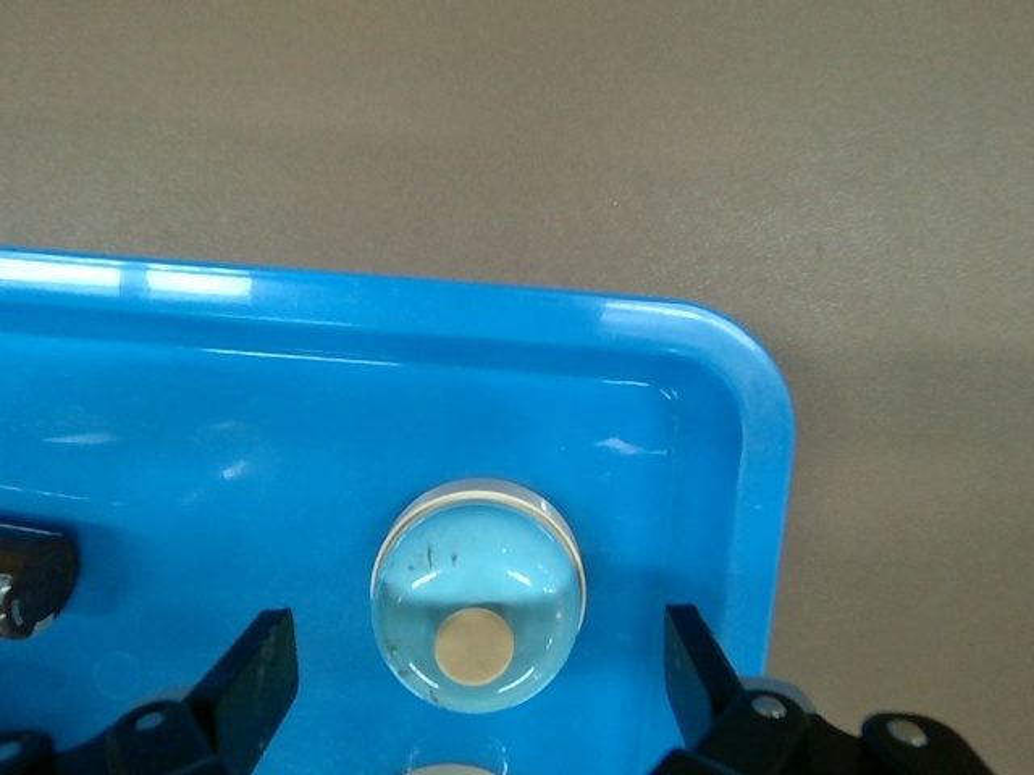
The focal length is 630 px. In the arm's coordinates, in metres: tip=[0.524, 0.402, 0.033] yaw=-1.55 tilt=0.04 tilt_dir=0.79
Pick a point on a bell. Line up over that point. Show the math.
Bell: at (479, 601)
Going straight down, the gripper lands at: (479, 617)
Error right in the picture ≈ 0.000 m
Error up in the picture ≈ 0.005 m
Picture right, in the arm's axes = (cos(yaw), sin(yaw)) = (cos(-1.55), sin(-1.55)) = (0.021, -1.000)
Picture up, in the arm's axes = (-sin(yaw), cos(yaw)) = (1.000, 0.021)
Move = error right × picture right + error up × picture up = 0.000 × (0.021, -1.000) + 0.005 × (1.000, 0.021) = (0.005, 0.000) m
Goal = tip + move = (0.524, 0.402) + (0.005, 0.000) = (0.529, 0.402) m
Distance to move = √(0.005² + 0.000²) = 0.005 m
Already lined up (within 0.02 m)? 0.005 < 0.02, so yes
